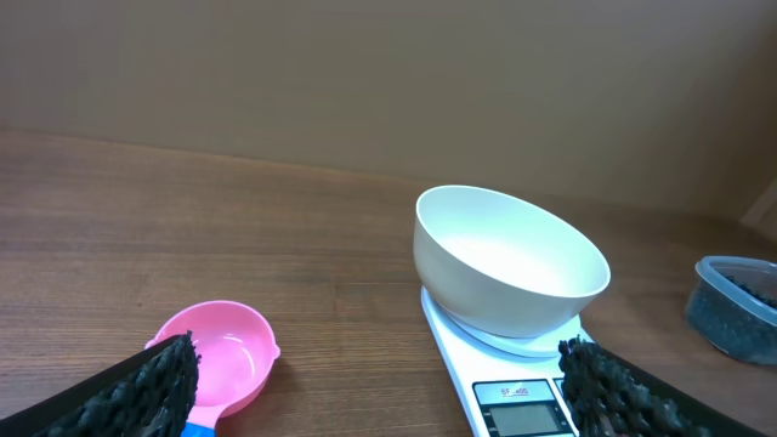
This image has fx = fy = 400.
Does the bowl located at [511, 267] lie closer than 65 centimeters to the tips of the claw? yes
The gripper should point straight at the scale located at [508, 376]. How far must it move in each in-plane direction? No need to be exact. right by 9 centimeters; down by 17 centimeters
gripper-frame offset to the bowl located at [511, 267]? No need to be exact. right by 13 centimeters; down by 15 centimeters; forward by 27 centimeters
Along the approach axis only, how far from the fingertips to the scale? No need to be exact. around 14 centimeters
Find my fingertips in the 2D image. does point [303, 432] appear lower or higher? lower
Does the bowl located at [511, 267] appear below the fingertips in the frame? no
